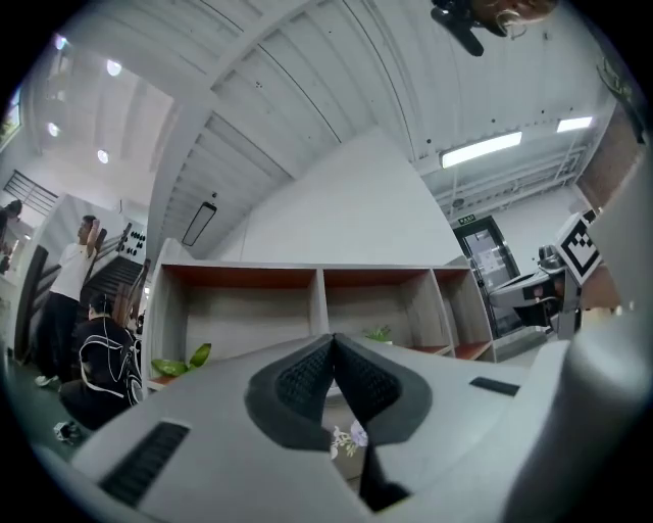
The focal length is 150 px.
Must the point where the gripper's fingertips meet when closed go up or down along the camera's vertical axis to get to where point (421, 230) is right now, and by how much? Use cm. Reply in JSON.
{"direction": "up", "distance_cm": 20.0}

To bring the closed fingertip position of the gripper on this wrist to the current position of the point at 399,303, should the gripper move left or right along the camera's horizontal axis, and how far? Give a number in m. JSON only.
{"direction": "right", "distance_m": 0.216}

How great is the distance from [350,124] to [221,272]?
1717 millimetres

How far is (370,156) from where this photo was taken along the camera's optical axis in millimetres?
1066

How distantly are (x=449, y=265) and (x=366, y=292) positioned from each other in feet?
1.233

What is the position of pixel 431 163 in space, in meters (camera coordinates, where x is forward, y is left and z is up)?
(1.520, -1.272, 1.197)

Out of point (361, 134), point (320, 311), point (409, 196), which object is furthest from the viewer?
point (361, 134)

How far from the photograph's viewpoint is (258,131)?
3.559 feet

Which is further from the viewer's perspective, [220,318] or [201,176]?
[201,176]

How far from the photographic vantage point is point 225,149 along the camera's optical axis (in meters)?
1.226

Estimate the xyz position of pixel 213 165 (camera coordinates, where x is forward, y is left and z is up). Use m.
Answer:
(1.339, 1.295, 1.065)

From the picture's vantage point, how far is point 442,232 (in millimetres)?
624

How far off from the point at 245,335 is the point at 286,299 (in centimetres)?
12.8

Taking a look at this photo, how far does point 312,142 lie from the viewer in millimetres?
1330

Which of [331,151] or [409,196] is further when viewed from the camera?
[331,151]

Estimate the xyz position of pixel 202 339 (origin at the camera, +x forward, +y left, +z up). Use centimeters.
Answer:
(26.6, 28.2, -17.8)

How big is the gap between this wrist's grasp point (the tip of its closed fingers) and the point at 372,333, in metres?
0.231

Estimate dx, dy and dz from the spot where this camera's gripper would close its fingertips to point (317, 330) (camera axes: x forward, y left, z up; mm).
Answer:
(159, 28, -76)

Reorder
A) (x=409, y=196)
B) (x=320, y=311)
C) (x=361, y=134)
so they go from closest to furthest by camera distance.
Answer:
1. (x=320, y=311)
2. (x=409, y=196)
3. (x=361, y=134)

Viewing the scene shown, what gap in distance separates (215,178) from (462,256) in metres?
2.320

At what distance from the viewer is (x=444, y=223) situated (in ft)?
2.077

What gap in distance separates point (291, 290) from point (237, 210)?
7.091ft

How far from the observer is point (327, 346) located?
9.9cm

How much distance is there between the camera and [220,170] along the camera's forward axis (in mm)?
1409

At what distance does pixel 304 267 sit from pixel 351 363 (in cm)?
20.2

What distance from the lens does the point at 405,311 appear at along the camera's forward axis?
0.445 metres

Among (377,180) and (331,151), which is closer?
(377,180)
